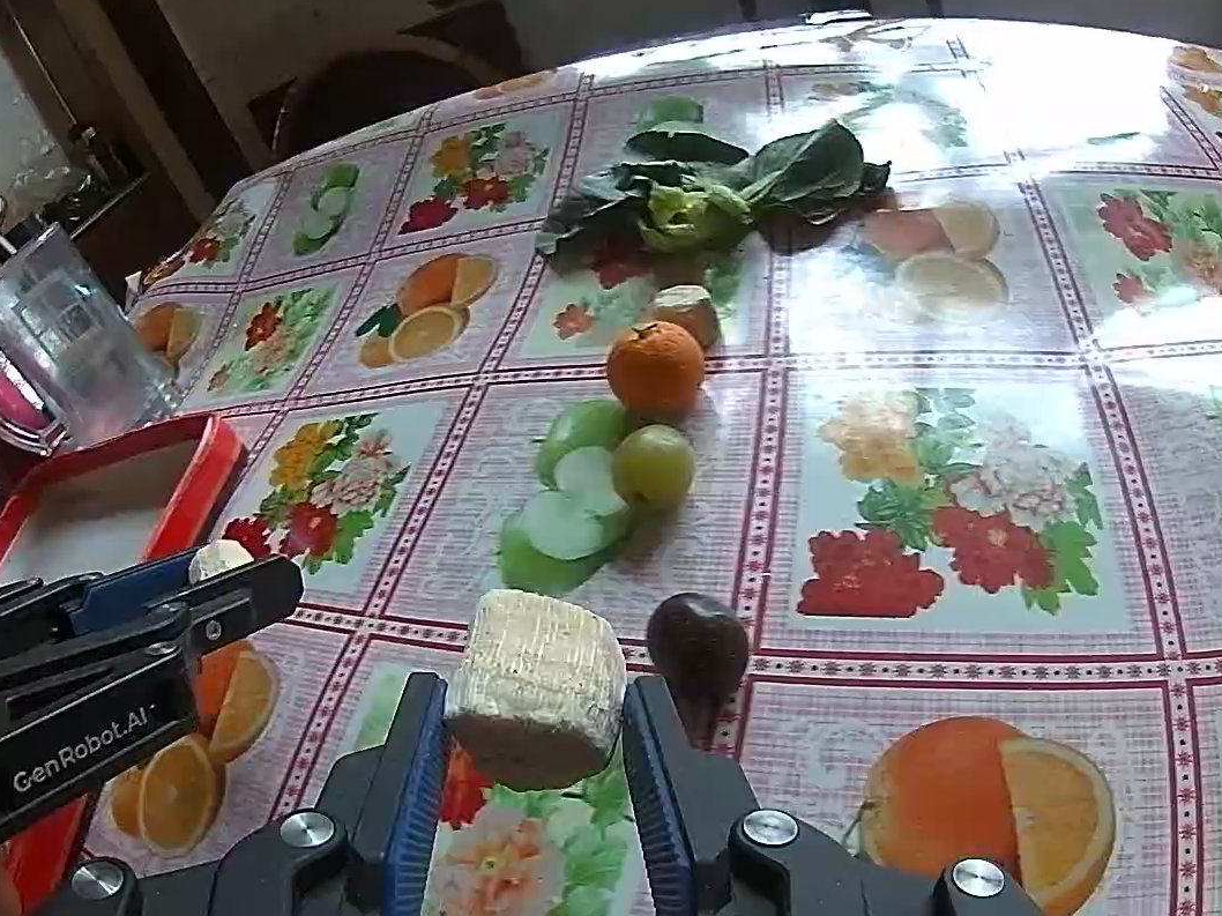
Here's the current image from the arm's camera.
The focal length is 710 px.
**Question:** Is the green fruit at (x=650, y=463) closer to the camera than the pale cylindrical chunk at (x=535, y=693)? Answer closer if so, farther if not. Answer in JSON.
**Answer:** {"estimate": "farther"}

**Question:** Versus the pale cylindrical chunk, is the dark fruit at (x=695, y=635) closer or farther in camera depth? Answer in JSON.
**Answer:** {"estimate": "farther"}

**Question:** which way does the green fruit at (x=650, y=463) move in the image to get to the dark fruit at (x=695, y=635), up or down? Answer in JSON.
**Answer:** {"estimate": "down"}

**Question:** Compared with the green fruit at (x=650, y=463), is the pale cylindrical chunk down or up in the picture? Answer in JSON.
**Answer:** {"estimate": "down"}

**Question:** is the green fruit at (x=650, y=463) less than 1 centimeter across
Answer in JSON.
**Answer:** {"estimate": false}

